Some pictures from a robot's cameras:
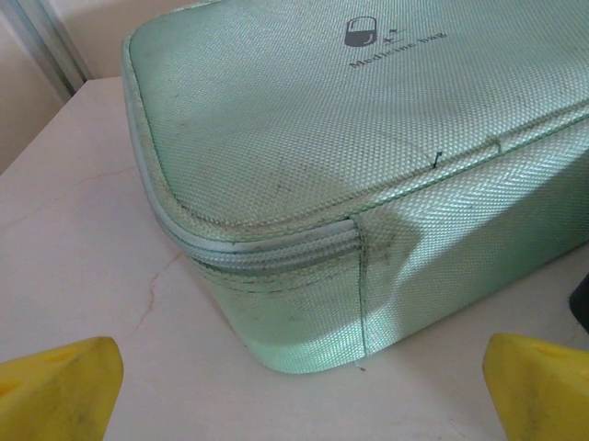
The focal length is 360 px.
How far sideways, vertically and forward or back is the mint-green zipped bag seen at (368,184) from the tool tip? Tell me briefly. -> 1.9 centimetres right, 3.6 centimetres up and 2.9 centimetres forward from the fingertips.
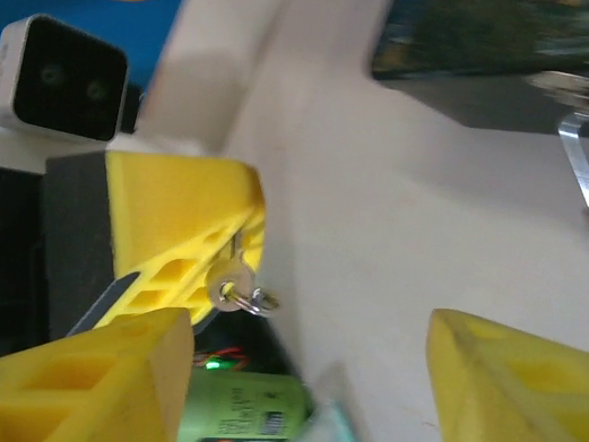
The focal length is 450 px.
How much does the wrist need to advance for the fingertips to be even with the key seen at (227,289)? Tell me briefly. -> 2.7 centimetres or so.
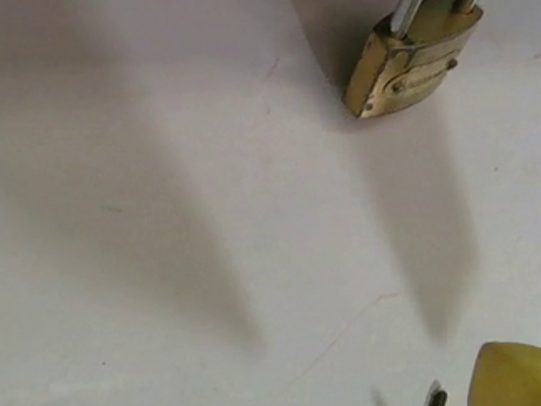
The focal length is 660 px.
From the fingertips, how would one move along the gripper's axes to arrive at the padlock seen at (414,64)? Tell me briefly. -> Move the gripper 4.9 centimetres right, 2.1 centimetres up and 7.5 centimetres forward.
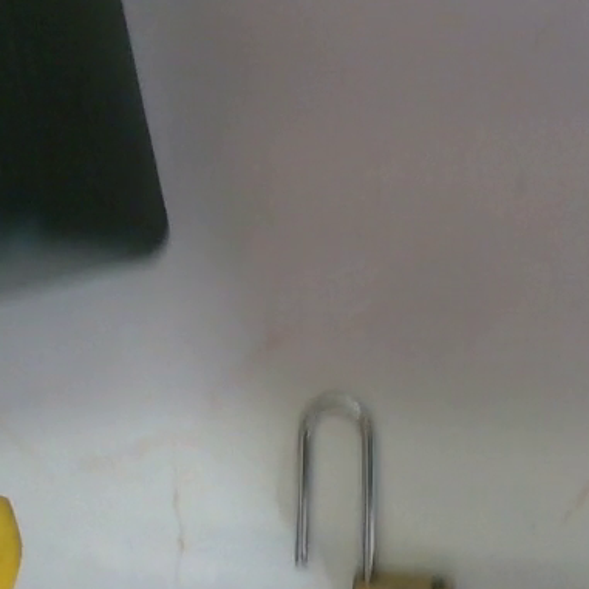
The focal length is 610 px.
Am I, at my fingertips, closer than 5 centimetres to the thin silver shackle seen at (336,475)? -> Nope
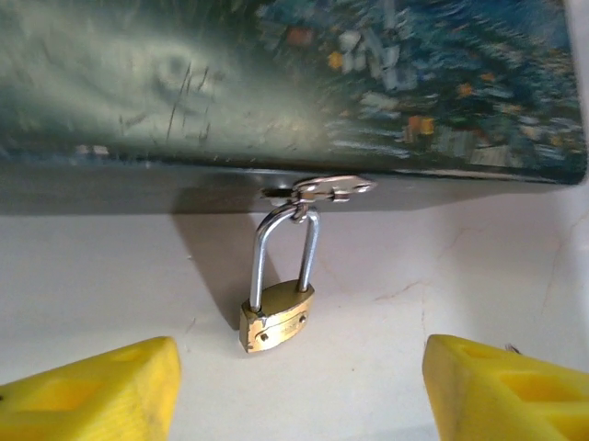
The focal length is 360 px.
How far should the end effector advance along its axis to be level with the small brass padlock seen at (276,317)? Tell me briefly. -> 3.8 centimetres.
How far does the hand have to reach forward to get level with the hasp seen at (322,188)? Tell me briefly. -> Something like 1.7 centimetres.
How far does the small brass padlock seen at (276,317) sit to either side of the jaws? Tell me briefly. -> 0.9 centimetres left, roughly.
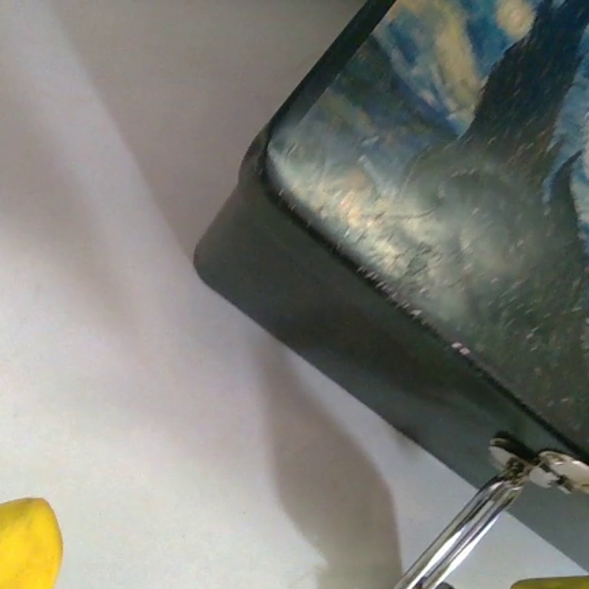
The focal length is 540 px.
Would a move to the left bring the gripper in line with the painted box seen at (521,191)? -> Nope
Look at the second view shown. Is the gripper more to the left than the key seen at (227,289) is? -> Nope
